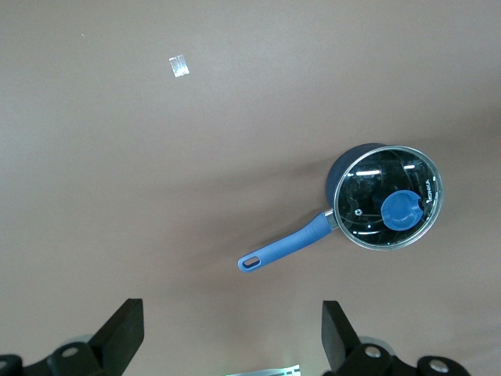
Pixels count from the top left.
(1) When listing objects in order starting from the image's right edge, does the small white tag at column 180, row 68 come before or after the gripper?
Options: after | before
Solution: after
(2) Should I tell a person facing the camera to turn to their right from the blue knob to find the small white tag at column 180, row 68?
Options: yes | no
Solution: yes
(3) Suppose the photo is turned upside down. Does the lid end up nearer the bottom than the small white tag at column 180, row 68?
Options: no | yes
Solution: no
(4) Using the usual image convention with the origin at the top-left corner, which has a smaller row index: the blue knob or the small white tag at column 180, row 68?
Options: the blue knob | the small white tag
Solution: the small white tag
